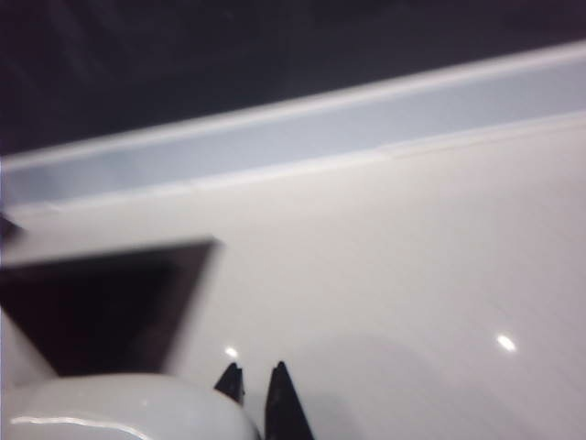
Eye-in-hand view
Judging by eye, the surface at <88, 66> is 38.7 cm from the camera.
The photo places the surface at <396, 236> at a depth of 27.9 cm.
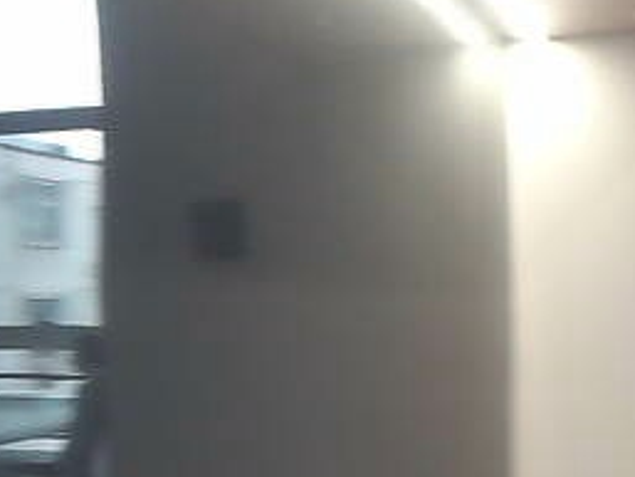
Judging by eye, the surface at <413, 399> is 110.1 cm from the camera.
The photo places the surface at <460, 82> at a depth of 131.4 cm.
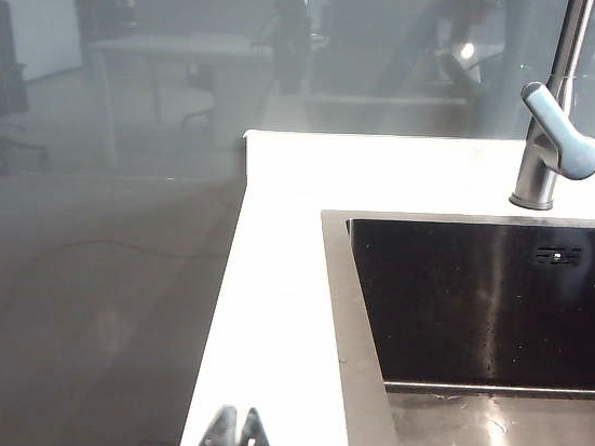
Judging by eye, the surface at <359, 237> is 50.9 cm from the camera.
The photo places the surface at <503, 199> at a depth of 58.4 cm.
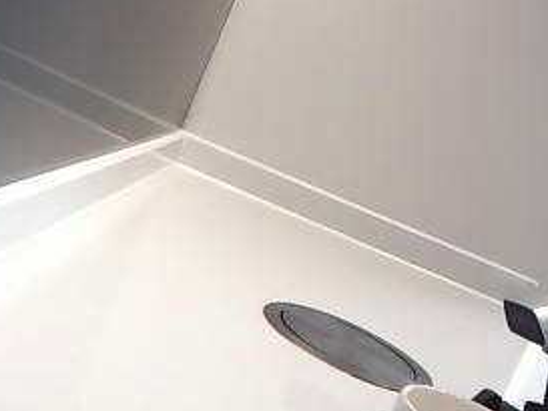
Judging by eye, the surface at <294, 239> is 122.5 cm from the camera.
The photo places the surface at <492, 365> at a depth of 99.7 cm.
